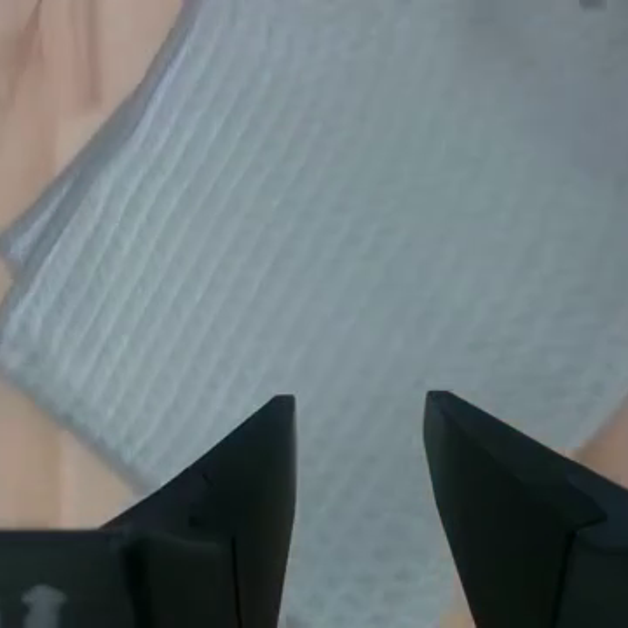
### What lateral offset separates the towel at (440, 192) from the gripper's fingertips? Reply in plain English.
Something like 0.030 m to the right.

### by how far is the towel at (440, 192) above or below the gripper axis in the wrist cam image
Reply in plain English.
It's 0.033 m up.

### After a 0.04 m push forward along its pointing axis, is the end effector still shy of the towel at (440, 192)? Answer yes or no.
yes

